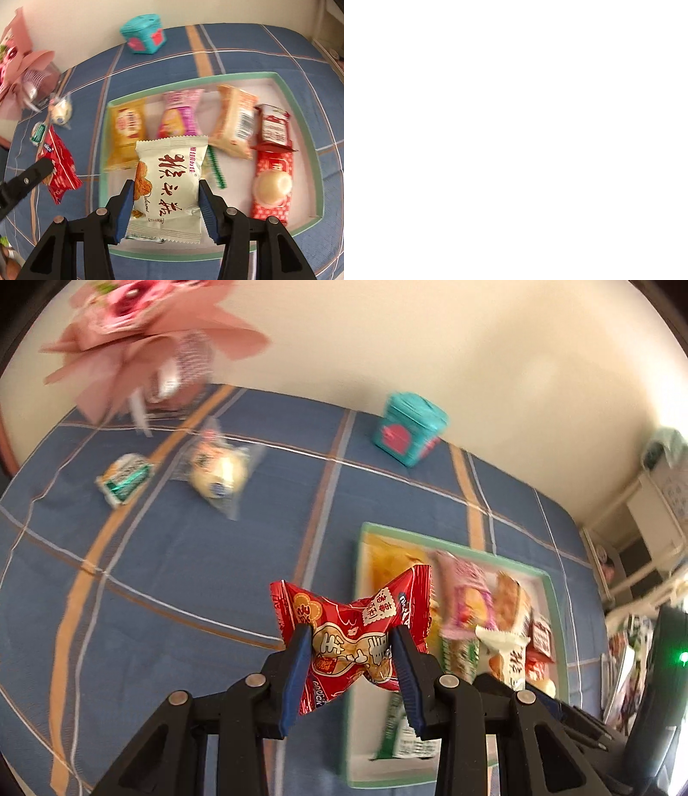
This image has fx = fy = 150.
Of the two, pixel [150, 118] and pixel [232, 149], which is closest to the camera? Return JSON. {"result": "pixel [232, 149]"}
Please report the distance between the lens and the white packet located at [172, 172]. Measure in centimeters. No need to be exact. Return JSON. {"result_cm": 11}
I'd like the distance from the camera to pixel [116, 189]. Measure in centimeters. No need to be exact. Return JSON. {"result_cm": 20}
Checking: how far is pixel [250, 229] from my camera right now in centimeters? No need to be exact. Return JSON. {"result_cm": 6}
